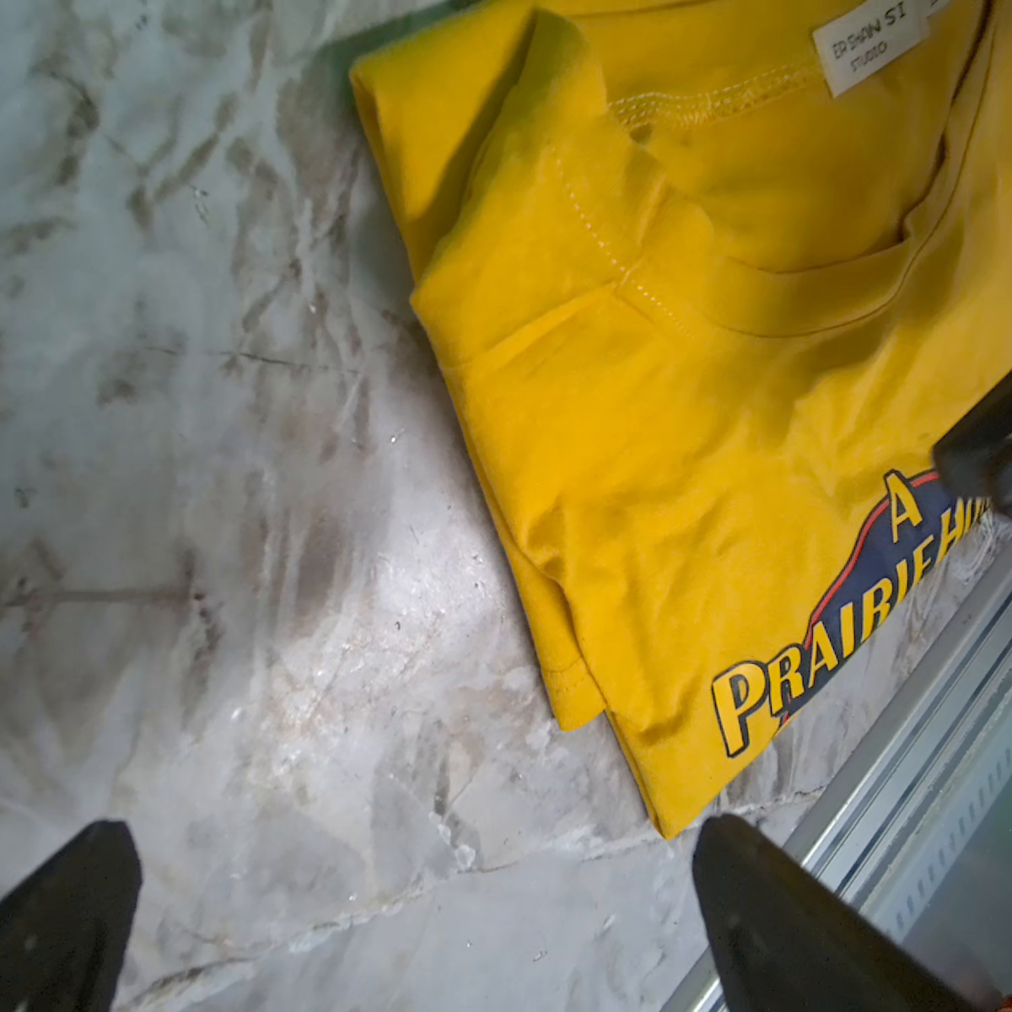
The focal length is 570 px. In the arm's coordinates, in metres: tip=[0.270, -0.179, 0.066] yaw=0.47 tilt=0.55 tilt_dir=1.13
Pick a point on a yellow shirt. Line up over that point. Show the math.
Yellow shirt: at (737, 271)
Spot straight below the gripper: (330, 707)
Gap right in the picture ≈ 0.116 m
Gap up in the picture ≈ 0.106 m
Picture right, in the arm's axes = (cos(yaw), sin(yaw)) = (cos(0.47), sin(0.47)) = (0.892, 0.453)
Picture up, in the arm's axes = (-sin(yaw), cos(yaw)) = (-0.453, 0.892)
Move = gap right × picture right + gap up × picture up = 0.116 × (0.892, 0.453) + 0.106 × (-0.453, 0.892) = (0.055, 0.147) m
New position = tip + move = (0.270, -0.179) + (0.055, 0.147) = (0.325, -0.032) m
Length of the move = √(0.055² + 0.147²) = 0.157 m
Lined up before moving (within 0.02 m)? 0.157 ≥ 0.02, so no
